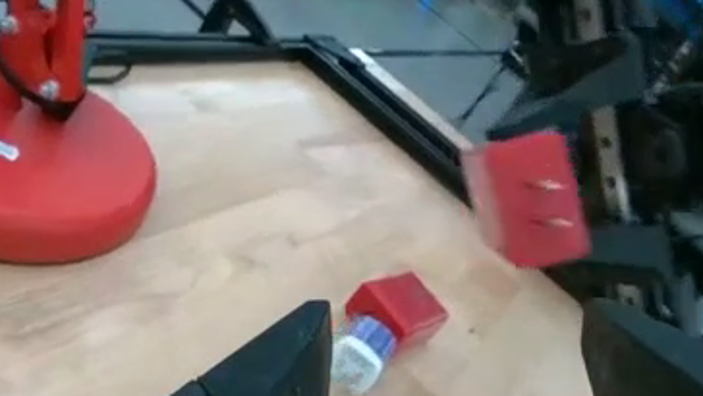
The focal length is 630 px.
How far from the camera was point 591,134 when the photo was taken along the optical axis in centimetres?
30.1

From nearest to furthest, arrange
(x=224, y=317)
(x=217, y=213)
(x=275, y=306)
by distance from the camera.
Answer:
1. (x=224, y=317)
2. (x=275, y=306)
3. (x=217, y=213)

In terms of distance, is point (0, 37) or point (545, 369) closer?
point (0, 37)

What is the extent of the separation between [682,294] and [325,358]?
238 mm

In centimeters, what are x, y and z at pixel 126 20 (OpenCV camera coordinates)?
(-86.4, -68.6, 249.2)

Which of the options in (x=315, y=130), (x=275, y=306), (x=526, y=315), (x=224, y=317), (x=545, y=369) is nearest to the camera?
(x=224, y=317)

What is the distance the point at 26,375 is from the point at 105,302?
5.6 centimetres

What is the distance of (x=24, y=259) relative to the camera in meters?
0.30

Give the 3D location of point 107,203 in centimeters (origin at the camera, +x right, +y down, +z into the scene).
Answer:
(-12.5, 0.3, 33.2)

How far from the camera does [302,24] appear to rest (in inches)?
142.24

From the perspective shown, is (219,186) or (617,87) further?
(219,186)

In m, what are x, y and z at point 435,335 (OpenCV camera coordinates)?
(0.060, 0.097, 0.439)

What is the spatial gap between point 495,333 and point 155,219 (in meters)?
0.27

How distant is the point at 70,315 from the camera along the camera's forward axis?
11.72 inches

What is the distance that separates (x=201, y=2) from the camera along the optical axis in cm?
305.4

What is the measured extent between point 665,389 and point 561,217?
0.479ft

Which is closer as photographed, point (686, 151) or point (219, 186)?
point (686, 151)

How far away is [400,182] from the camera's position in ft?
1.98

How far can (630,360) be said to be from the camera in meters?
0.08

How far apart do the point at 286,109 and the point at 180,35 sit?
111 mm

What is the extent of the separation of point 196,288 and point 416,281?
0.15 metres

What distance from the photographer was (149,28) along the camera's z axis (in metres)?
2.57

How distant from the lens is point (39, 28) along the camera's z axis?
0.31 m
